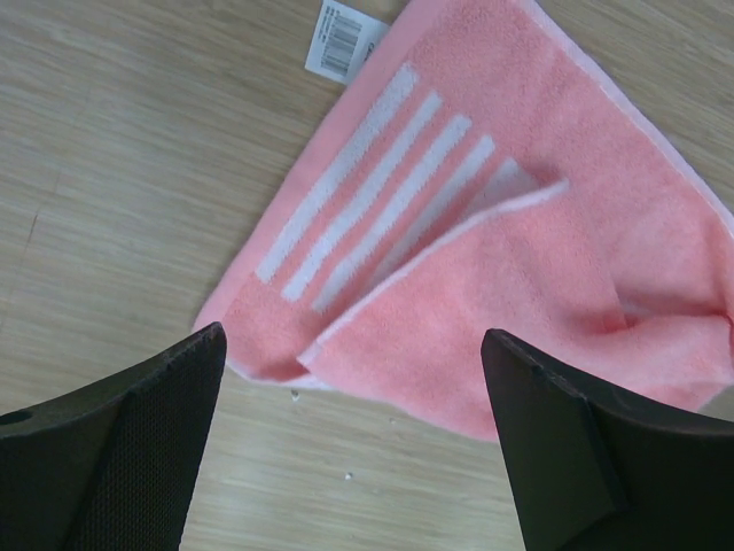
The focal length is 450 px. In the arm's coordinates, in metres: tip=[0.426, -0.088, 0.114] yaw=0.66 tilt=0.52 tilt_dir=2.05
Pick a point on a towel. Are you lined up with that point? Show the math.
Towel: at (483, 186)
Where the gripper would land: (341, 248)
Error right in the image ~ 0.074 m
Error up in the image ~ 0.031 m
Image right, in the arm's axes = (cos(yaw), sin(yaw)) = (cos(0.66), sin(0.66)) = (0.790, 0.613)
Image up, in the arm's axes = (-sin(yaw), cos(yaw)) = (-0.613, 0.790)
Move = error right * image right + error up * image up = 0.074 * (0.790, 0.613) + 0.031 * (-0.613, 0.790) = (0.039, 0.070) m
Goal = tip + move = (0.426, -0.088) + (0.039, 0.070) = (0.465, -0.018) m
Length of the move = sqrt(0.039**2 + 0.070**2) = 0.080 m
Lined up (within 0.02 m)? 0.080 >= 0.02, so no
